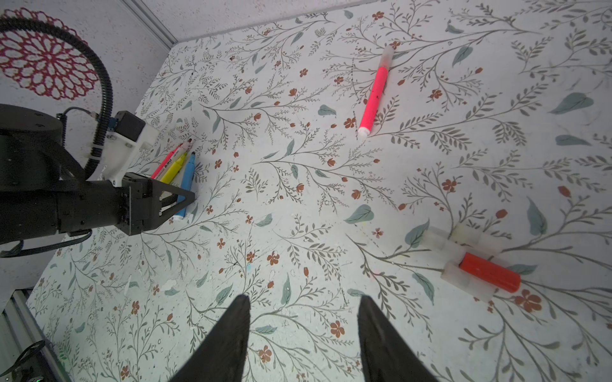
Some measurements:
- A graduated filter darkens the photo progressively toward its bottom edge. Which of the yellow pen seen at x=175, y=167 or the red cap seen at x=487, y=271 gets darkened more?
- The red cap.
- Does a band rising from the image's bottom edge touch the pink pen seen at x=364, y=130 before it touches the pale translucent pen cap seen at x=387, y=53?
- Yes.
- A list sorted from nearest to farthest from the camera puts the pink pen seen at x=364, y=130 before the red cap seen at x=487, y=271. Is that order correct or wrong?
- Wrong.
- Would the red cap seen at x=487, y=271 get closer to the centre if the camera's view shifted right?
- Yes.
- If a vertical crop line were drawn between the yellow pen seen at x=175, y=167 and the red cap seen at x=487, y=271, which side, left or right, should you keep to retain the yellow pen seen at x=175, y=167?
- Left.
- Suppose a toy car drives from the yellow pen seen at x=175, y=167 straight to the photo's right side. Does it have to cross the middle of the photo?
- Yes.
